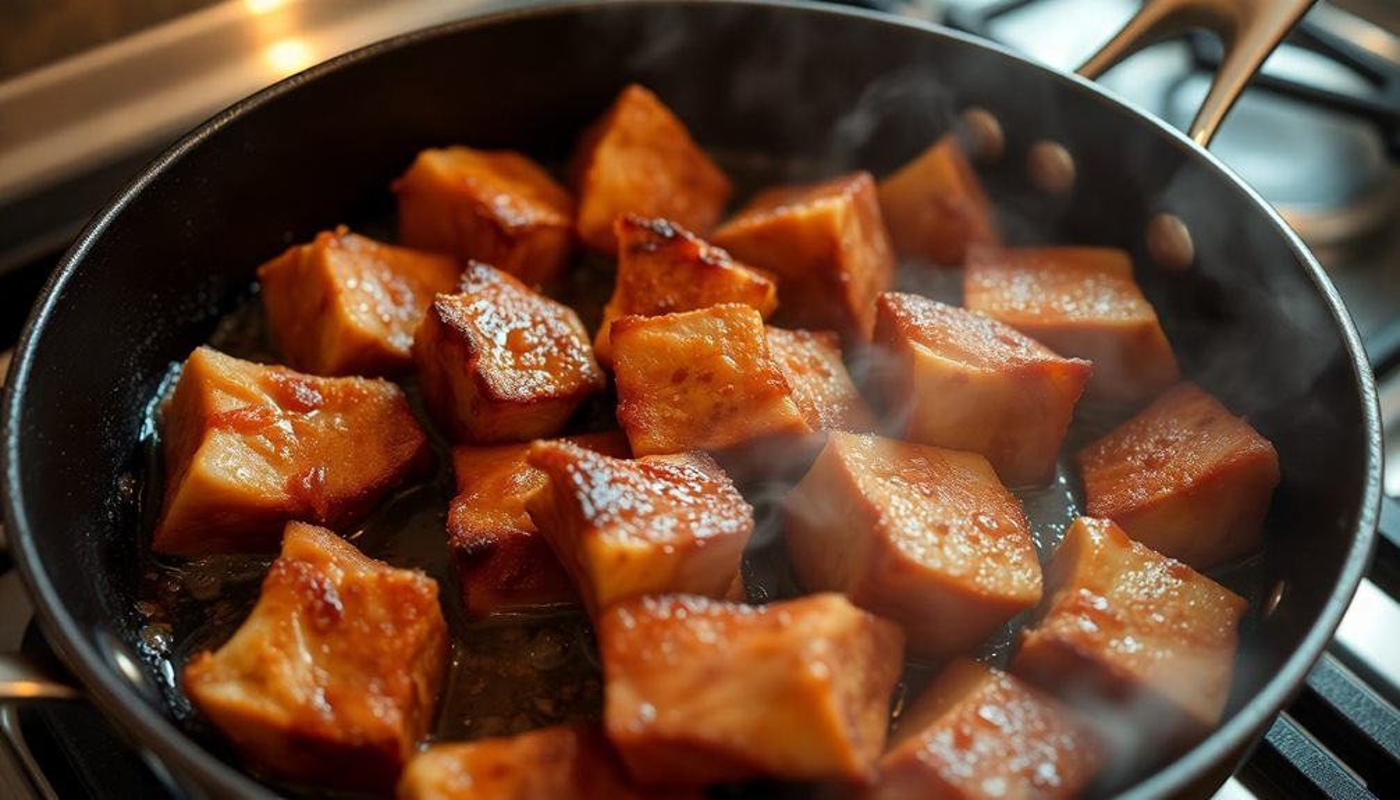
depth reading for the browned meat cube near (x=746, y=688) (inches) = 12.1
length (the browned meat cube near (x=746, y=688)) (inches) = 1.9
